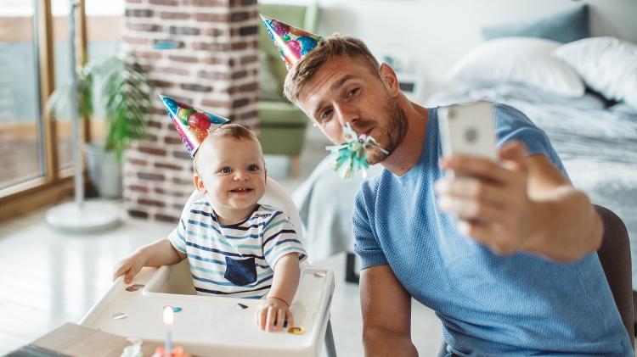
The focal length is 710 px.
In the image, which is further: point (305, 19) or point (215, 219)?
point (305, 19)

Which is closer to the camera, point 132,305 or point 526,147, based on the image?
point 526,147

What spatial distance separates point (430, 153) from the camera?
1.45m

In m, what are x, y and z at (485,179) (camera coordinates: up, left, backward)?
(0.00, -0.20, -0.84)

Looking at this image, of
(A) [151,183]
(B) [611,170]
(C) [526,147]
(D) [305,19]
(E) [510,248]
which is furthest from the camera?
(D) [305,19]

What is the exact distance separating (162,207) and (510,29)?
269cm

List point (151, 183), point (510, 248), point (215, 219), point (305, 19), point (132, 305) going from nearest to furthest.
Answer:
1. point (510, 248)
2. point (132, 305)
3. point (215, 219)
4. point (151, 183)
5. point (305, 19)

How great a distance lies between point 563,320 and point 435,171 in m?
0.38

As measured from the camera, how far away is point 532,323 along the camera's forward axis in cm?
141

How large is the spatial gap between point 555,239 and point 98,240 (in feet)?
10.7

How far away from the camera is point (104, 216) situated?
13.3ft

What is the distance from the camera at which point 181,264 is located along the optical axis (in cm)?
182

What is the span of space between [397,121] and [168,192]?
2.80m

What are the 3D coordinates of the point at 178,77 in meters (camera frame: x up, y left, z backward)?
(0.56, 0.77, -3.93)

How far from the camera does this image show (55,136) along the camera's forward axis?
4.41m

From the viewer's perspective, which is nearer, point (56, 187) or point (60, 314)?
point (60, 314)

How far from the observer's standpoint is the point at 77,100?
403 cm

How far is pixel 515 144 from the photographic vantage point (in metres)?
0.91

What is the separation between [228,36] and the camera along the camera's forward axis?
3771mm

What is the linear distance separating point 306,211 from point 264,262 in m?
1.47

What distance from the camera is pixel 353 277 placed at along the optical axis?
10.9ft

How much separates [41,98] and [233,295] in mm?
3068

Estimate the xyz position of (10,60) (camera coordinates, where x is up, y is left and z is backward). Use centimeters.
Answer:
(68, 179, -413)
